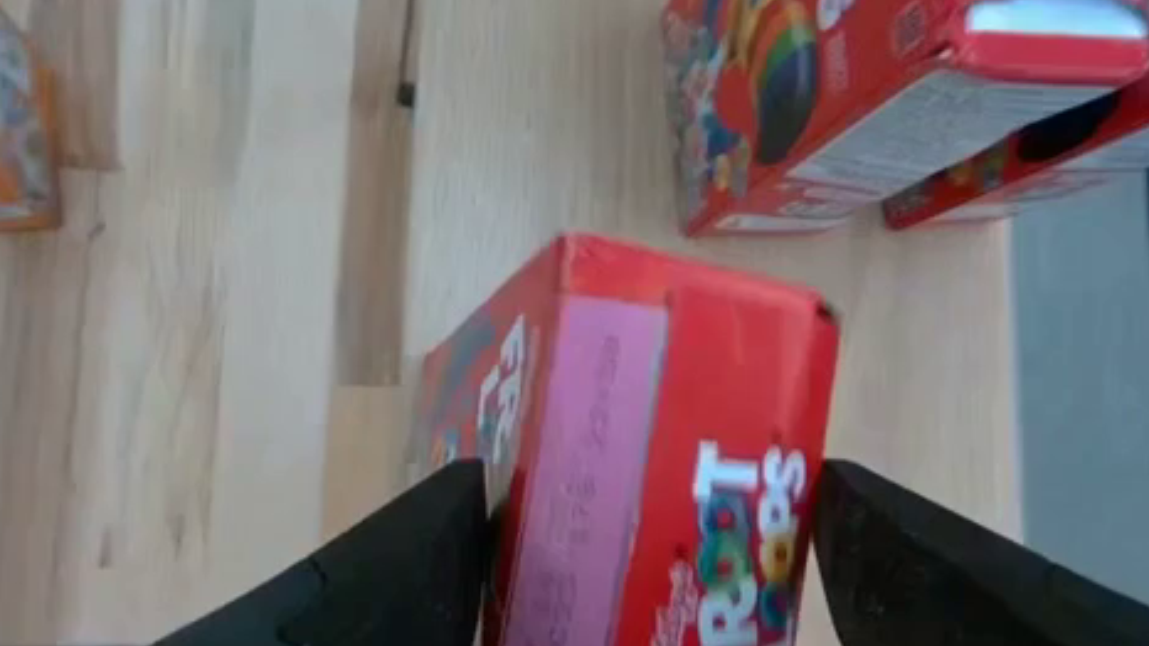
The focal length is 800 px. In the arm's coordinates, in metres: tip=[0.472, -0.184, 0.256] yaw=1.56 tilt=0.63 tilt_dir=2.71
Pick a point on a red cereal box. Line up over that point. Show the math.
Red cereal box: at (632, 479)
Where the gripper would land: (656, 493)
Offset right in the picture ≈ -0.009 m
Offset up in the picture ≈ 0.001 m
Picture right, in the arm's axes = (cos(yaw), sin(yaw)) = (cos(1.56), sin(1.56)) = (0.011, 1.000)
Picture up, in the arm's axes = (-sin(yaw), cos(yaw)) = (-1.000, 0.011)
Move = offset right · picture right + offset up · picture up = -0.009 · (0.011, 1.000) + 0.001 · (-1.000, 0.011) = (-0.001, -0.009) m
New position = tip + move = (0.472, -0.184) + (-0.001, -0.009) = (0.471, -0.193) m
Length of the move = √((-0.001)² + (-0.009)²) = 0.009 m
Already lined up (within 0.02 m)? 0.009 < 0.02, so yes
